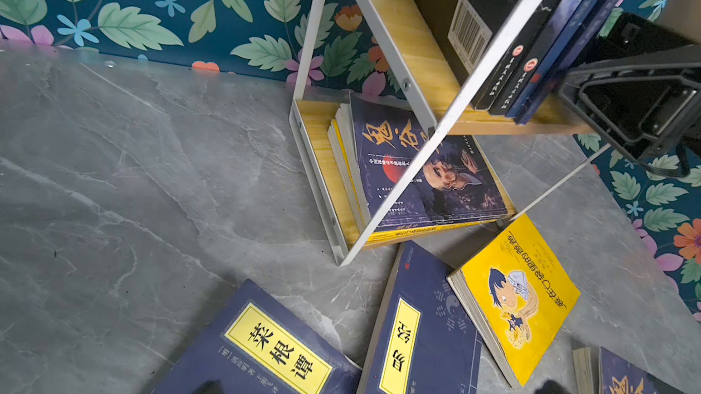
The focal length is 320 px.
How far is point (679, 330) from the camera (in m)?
0.578
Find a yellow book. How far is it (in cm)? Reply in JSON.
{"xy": [516, 292], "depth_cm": 42.0}
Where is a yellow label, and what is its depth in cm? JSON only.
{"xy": [253, 332], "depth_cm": 26.8}
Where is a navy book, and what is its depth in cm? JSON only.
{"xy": [418, 385], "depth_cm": 30.7}
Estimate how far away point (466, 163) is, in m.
0.435
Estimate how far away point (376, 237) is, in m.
0.339
